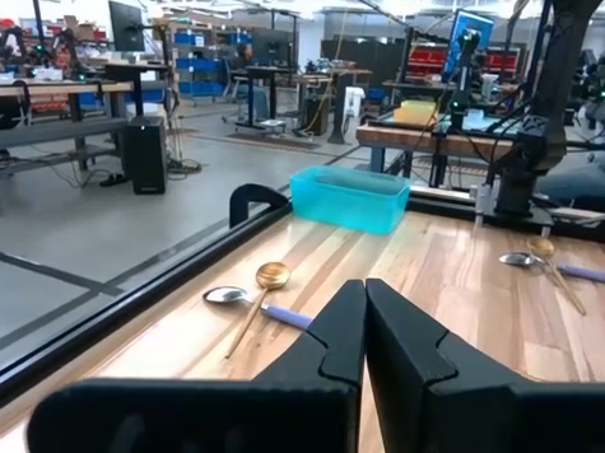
Q1. Estimate how far the gold spoon at (271,274) sits to the left or right of the gripper tips. Report lengths in cm.
A1. left by 7.9

Q2. Depth of the gold spoon at (271,274) from the viewer in cm?
A2. 48.1

